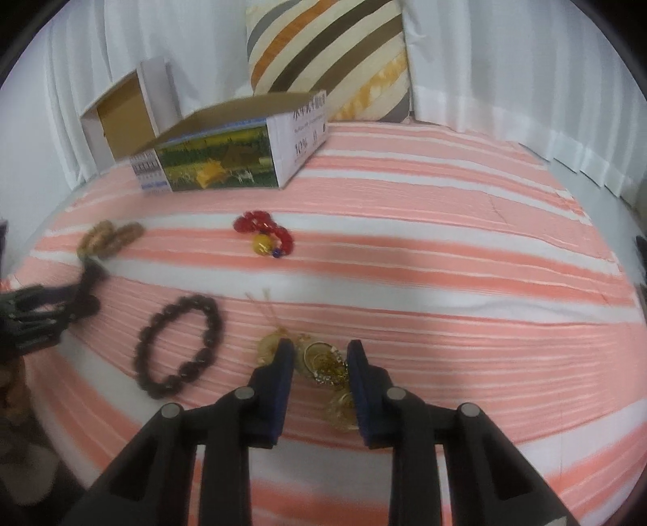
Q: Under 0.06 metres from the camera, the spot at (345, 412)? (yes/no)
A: no
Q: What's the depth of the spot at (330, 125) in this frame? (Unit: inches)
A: It's 18.4 inches away.
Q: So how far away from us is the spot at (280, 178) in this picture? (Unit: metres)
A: 0.261 metres.
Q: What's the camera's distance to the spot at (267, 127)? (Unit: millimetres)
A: About 213 millimetres.
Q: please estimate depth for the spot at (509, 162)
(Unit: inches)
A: Maybe 12.9 inches.
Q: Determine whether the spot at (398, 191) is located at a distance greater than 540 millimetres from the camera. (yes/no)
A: no
